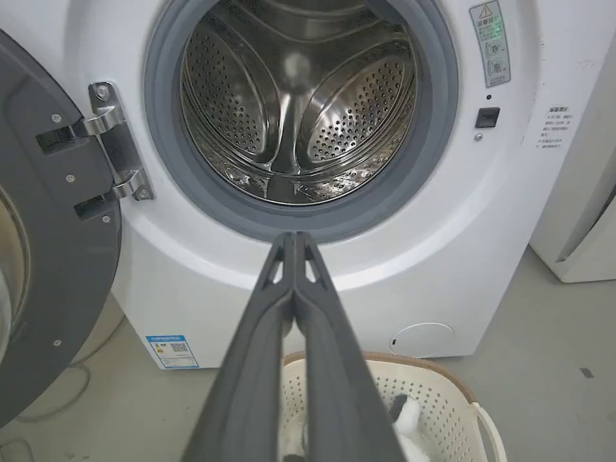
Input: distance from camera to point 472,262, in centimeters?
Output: Estimated at 45.1cm.
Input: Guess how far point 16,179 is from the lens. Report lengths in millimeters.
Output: Roughly 261mm from the viewpoint.
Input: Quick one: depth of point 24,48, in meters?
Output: 0.268m.
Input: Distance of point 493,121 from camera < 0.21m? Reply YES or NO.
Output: NO
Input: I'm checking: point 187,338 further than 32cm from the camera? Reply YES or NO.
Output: YES
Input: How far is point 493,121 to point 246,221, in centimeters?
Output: Roughly 32.2cm in a straight line.
